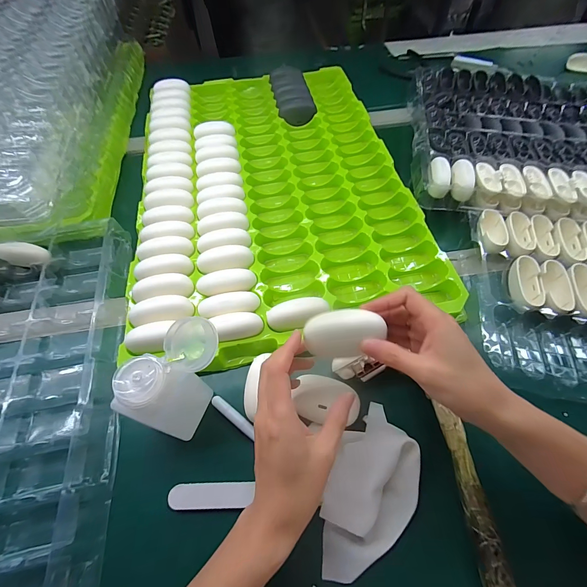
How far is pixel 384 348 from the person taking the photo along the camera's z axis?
23.4cm

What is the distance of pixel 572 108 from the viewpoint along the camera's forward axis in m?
0.541

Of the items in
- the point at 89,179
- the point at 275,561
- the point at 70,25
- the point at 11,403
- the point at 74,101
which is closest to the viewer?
the point at 275,561

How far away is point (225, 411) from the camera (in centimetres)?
29.7

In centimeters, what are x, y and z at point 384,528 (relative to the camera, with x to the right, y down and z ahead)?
(7.7, 19.9, 25.3)

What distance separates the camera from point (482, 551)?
0.237 m

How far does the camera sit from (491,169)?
0.426 metres

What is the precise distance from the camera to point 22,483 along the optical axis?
0.279 m

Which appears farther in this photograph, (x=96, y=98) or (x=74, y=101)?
(x=96, y=98)

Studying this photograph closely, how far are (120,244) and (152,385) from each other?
0.845 ft

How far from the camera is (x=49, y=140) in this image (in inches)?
13.75

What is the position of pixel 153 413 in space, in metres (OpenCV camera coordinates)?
(-0.106, 0.090, 0.225)

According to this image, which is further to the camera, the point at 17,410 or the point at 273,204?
the point at 273,204

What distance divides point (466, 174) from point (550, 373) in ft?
0.863

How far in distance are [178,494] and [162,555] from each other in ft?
0.145

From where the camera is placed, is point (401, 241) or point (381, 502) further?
point (401, 241)

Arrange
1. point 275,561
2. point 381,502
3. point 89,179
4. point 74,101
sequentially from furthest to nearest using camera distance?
point 89,179, point 74,101, point 381,502, point 275,561

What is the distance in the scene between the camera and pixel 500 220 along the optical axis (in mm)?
396

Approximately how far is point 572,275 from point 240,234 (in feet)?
1.326

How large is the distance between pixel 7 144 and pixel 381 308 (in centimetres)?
46.6

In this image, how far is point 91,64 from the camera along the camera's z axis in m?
0.447

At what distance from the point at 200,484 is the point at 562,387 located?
0.375 m

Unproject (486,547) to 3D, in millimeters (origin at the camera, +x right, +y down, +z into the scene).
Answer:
(153, 201, 236)
